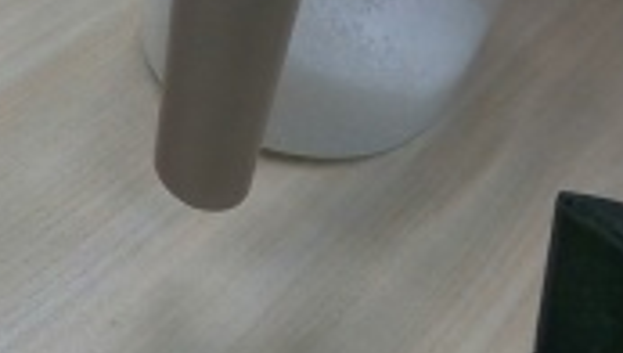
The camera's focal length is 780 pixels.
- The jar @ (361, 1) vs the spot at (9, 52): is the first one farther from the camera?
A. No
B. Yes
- A
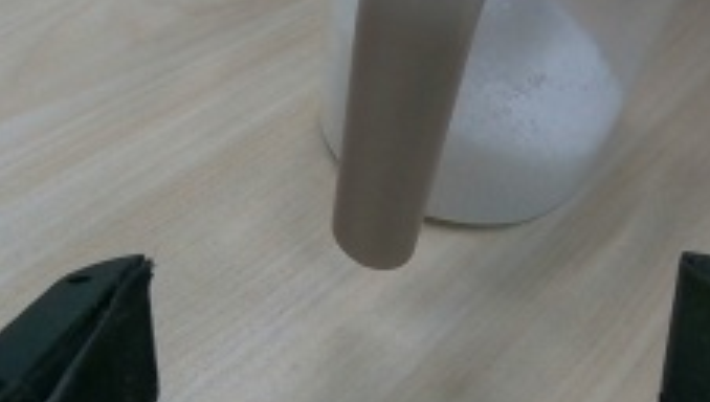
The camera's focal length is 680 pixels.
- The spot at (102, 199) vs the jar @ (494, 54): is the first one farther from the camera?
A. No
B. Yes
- B
